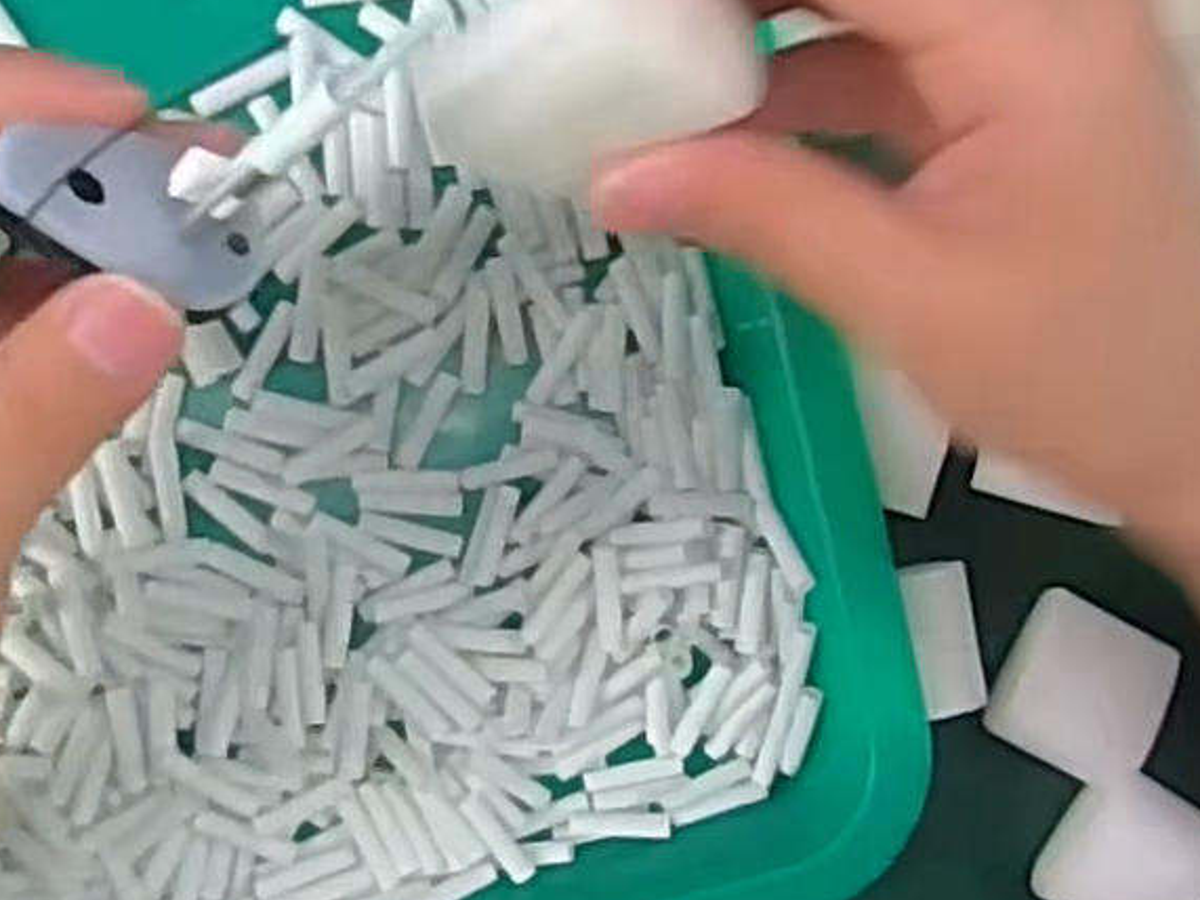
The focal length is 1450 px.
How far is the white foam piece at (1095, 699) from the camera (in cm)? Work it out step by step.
Opposite edges: (1010, 652), (1160, 735)
Physical size ≈ 3.9 cm
Apparent size = √((1160 − 1010)² + (735 − 652)²) = 171 px
Distance = focal length × physical size / apparent size = 1450 × 3.9 / 171 = 33.1 cm
